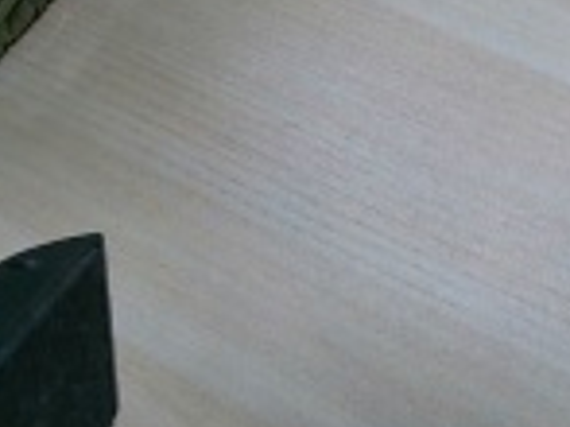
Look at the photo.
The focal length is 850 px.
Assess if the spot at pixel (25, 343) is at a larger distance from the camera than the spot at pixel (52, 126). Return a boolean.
false

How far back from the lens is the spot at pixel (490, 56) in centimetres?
16.2 cm

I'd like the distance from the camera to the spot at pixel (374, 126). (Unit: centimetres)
15.9 cm

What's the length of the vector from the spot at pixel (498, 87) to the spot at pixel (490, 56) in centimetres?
0.7 cm

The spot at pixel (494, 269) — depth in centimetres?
14.5 cm

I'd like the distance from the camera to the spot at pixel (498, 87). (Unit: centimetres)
15.9 cm

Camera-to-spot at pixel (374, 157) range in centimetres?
15.6 cm

